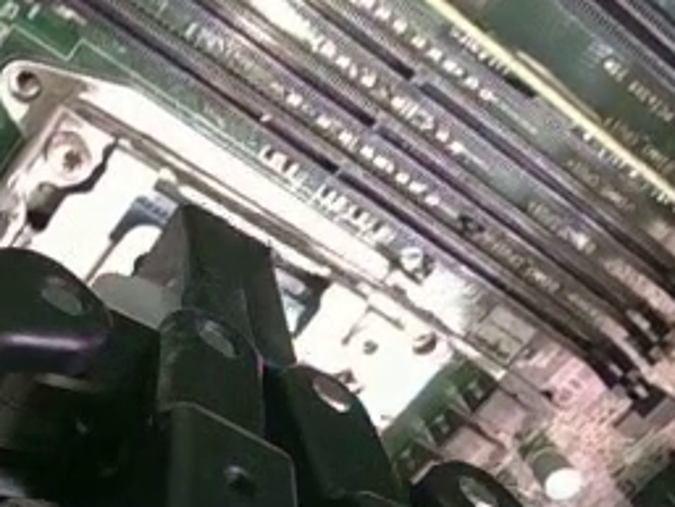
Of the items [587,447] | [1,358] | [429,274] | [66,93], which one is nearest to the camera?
[1,358]

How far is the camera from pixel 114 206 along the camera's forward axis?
182 millimetres

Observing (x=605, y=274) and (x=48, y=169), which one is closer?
(x=48, y=169)

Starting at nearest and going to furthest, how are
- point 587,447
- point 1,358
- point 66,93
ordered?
1. point 1,358
2. point 66,93
3. point 587,447

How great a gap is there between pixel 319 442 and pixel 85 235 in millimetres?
85

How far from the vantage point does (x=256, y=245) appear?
0.154m

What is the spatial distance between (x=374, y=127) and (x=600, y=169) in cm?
4.5

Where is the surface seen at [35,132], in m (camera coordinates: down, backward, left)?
(-0.021, -0.177, 0.052)

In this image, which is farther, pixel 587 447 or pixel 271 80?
pixel 587 447

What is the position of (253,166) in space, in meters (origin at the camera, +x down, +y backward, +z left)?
(-0.016, -0.191, 0.016)

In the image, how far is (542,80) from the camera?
200 mm

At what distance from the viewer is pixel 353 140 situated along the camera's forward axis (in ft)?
0.636

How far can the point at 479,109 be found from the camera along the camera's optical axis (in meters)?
0.196

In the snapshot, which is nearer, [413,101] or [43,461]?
[43,461]

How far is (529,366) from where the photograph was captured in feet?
0.751

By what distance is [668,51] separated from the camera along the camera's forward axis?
19.2 centimetres

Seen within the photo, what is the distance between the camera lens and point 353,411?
126mm

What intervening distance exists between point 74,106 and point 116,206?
19mm

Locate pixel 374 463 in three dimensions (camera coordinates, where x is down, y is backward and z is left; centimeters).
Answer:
(2.3, -11.7, -0.4)

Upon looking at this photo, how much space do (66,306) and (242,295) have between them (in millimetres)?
35

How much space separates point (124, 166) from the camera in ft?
0.591

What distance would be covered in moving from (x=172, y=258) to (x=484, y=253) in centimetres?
8.2

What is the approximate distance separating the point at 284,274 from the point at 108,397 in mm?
92
